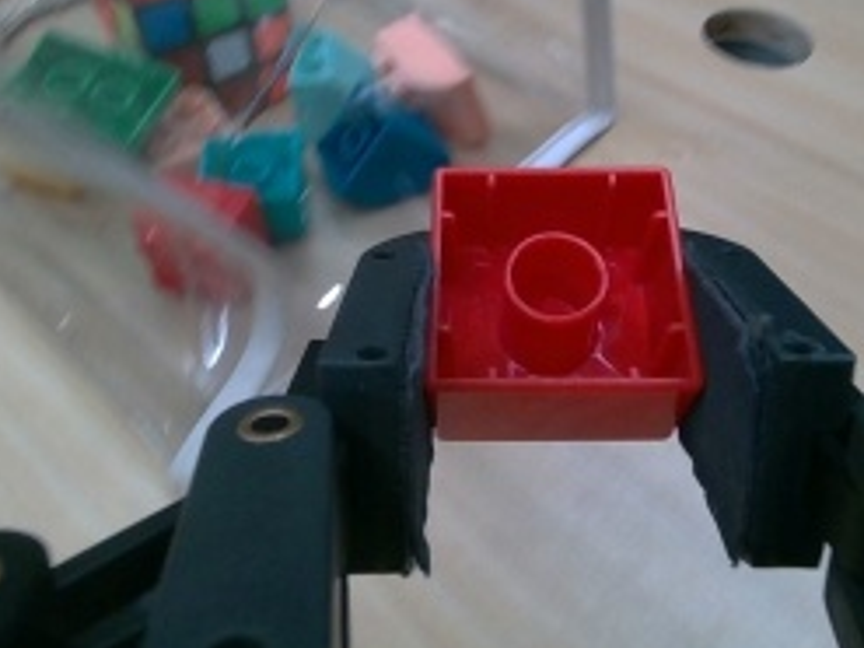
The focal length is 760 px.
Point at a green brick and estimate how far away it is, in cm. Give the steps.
Position in the image: (89, 89)
Endpoints: (34, 55), (161, 115)
Span in pixels = √((161 - 34)² + (115 - 55)²) = 140 px
Physical span ≈ 4.7 cm
Distance from the camera = focal length · physical span / span in pixels = 760 · 4.7 / 140 = 25.5 cm
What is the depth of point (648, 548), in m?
0.190
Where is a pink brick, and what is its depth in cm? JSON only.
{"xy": [432, 71], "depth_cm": 27.2}
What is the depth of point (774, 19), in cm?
36.3
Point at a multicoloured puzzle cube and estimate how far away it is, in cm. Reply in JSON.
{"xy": [194, 5], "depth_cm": 25.8}
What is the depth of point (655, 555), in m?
0.189
